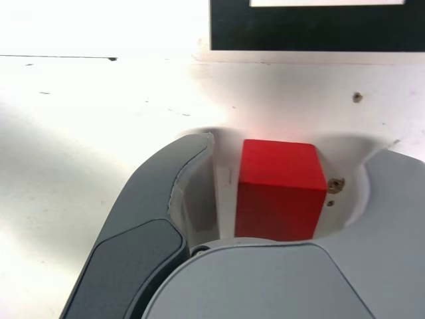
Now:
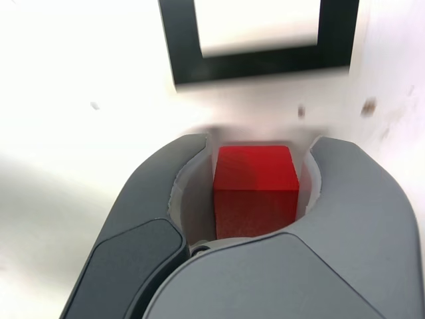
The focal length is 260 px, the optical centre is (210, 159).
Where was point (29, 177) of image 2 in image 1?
[29, 131]
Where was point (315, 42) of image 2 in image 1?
[401, 1]
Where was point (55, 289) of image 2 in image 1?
[48, 254]
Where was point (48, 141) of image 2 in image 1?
[53, 92]
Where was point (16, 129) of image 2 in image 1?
[18, 72]
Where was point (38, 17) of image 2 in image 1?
out of view
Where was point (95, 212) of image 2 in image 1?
[99, 181]
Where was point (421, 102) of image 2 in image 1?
out of view
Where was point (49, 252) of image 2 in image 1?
[45, 216]
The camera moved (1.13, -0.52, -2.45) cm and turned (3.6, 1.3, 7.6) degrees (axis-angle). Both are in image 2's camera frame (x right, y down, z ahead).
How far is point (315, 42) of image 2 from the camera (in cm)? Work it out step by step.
Match in image 1: (401, 1)
Lens distortion: small
Without the rotation = (401, 1) rotated by (-3.6, -1.3, -7.6) degrees = (365, 3)
Disparity in x = 365 - 315 = 50 px
Pixels from centre = 365 - 210 = 155 px
Depth = (focal length × move right - pixels from centre × move ahead) / disparity = (260 × 1.13 - 155 × (-2.45)) / 50 = (293.8 - (-379.75)) / 50 = 673.55 / 50 = 13.5 cm
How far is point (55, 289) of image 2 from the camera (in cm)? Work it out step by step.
Match in image 1: (48, 254)
Lens distortion: small
Without the rotation = (48, 254) rotated by (-3.6, -1.3, -7.6) degrees = (51, 297)
Disparity in y = 297 - 289 = 8 px, too small to triangulate
Depth ≈ 26.6 cm
